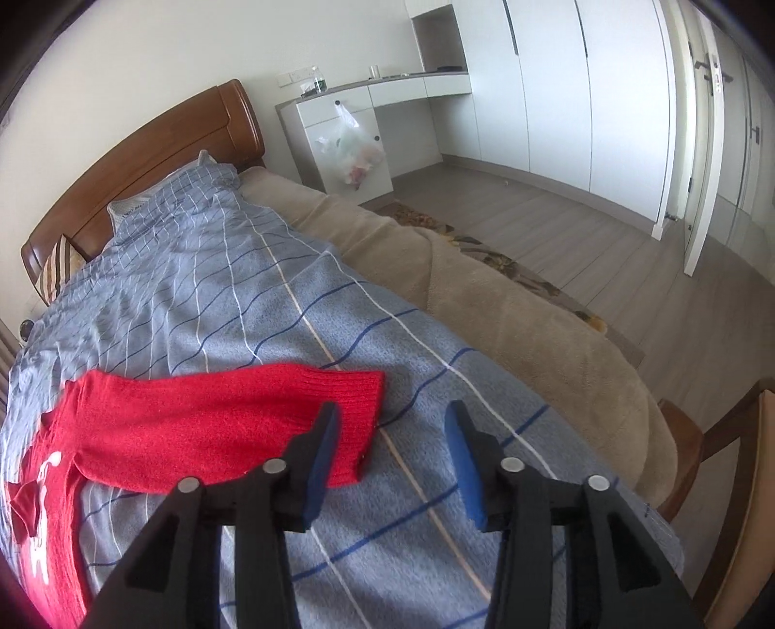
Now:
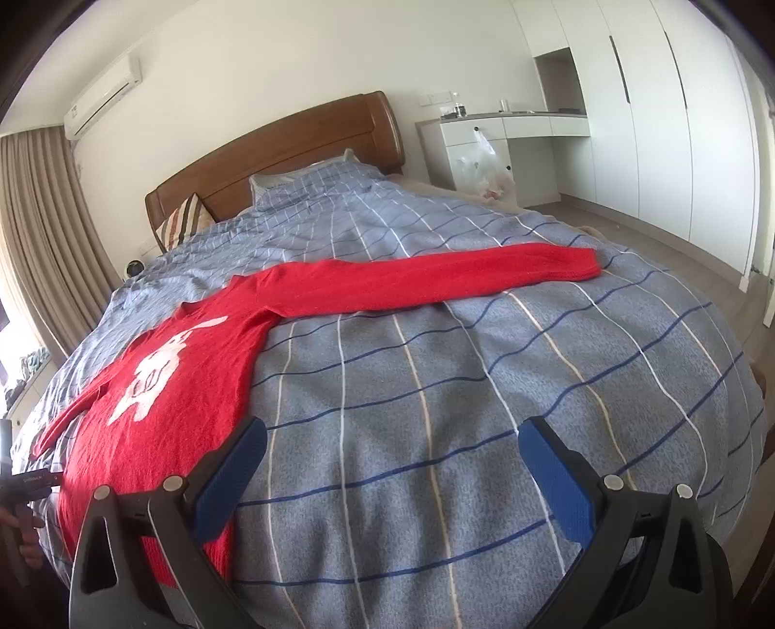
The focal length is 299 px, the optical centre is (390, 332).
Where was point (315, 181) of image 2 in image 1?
[167, 197]
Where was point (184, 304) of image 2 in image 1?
[43, 414]
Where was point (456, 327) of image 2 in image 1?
hidden
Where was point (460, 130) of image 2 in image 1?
[319, 107]
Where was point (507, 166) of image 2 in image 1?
[375, 136]
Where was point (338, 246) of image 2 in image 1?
[131, 336]
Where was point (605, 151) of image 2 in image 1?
[489, 106]
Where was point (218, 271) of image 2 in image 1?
[68, 354]
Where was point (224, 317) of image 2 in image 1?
[60, 454]
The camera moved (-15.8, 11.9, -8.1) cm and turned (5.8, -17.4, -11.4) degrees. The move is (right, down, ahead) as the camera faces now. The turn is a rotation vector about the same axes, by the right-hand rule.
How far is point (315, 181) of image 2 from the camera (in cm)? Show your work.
In image 1: (167, 197)
Lens distortion: too large to triangulate
Depth ≈ 137.7 cm
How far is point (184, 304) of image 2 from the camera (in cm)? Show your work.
In image 1: (43, 414)
Lens distortion: too large to triangulate
Depth ≈ 47.4 cm
